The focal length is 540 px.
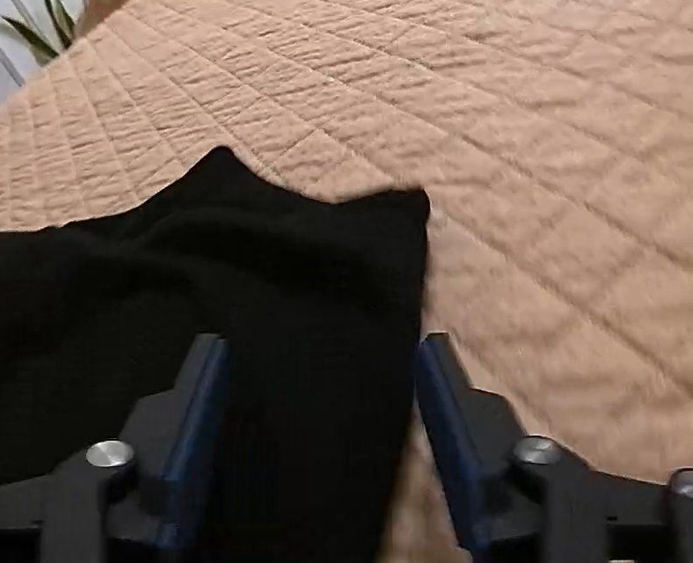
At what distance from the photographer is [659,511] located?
0.230 feet

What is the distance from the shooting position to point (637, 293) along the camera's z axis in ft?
0.461

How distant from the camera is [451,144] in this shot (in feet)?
0.679

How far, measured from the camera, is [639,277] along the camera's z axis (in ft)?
0.469

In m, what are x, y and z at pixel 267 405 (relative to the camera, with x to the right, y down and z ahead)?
(-0.021, 0.033, 0.143)

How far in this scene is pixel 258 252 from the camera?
0.171m

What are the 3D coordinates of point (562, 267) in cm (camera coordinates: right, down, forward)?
(6.5, -0.3, 15.6)

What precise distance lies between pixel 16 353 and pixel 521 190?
196 millimetres

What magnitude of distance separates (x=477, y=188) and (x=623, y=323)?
0.074m

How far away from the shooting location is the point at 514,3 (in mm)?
258

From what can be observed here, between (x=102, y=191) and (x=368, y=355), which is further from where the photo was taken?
(x=102, y=191)

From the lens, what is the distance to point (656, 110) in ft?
0.580

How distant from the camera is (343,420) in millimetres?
137

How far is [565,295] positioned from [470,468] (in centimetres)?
8.7

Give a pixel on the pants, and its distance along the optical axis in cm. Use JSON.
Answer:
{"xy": [235, 256], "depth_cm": 17.4}

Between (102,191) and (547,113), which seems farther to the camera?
(102,191)

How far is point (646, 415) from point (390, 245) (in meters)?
0.094

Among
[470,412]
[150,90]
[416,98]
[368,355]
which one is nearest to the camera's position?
[470,412]
